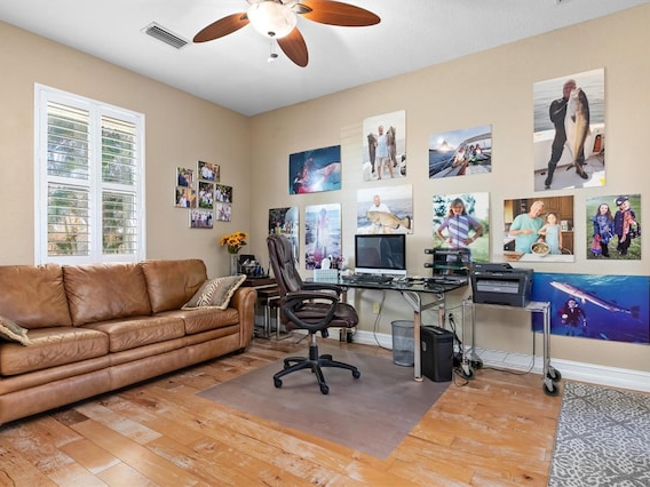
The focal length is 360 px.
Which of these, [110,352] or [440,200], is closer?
[110,352]

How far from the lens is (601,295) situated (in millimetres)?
2752

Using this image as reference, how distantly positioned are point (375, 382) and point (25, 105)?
3668 mm

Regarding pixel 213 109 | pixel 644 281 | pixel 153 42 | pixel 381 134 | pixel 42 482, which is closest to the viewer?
pixel 42 482

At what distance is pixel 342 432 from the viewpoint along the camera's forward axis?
2.10 m

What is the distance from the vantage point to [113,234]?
3.71m

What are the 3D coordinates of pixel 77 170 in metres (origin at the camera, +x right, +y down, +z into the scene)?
(-2.27, -0.67, 3.45)

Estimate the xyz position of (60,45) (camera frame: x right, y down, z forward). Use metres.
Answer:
(-2.34, -1.76, 3.34)

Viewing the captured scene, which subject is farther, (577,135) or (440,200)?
(440,200)

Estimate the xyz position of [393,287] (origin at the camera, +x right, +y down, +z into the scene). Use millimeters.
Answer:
(569, 366, 2997)

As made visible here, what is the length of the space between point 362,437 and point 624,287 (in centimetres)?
229

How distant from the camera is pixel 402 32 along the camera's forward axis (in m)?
3.03

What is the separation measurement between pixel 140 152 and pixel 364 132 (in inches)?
94.4

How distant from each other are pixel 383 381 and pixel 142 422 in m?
1.69

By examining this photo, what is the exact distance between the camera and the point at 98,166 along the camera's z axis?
3579 mm

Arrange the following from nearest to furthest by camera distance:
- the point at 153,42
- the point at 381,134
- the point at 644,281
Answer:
the point at 644,281 < the point at 153,42 < the point at 381,134

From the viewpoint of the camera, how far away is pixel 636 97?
2.64 meters

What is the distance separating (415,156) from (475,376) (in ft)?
7.07

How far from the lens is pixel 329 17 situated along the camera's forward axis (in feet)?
7.65

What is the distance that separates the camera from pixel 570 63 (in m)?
2.90

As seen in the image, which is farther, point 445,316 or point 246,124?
point 246,124

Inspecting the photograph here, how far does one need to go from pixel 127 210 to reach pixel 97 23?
166 centimetres

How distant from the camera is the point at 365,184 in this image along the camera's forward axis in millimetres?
4030
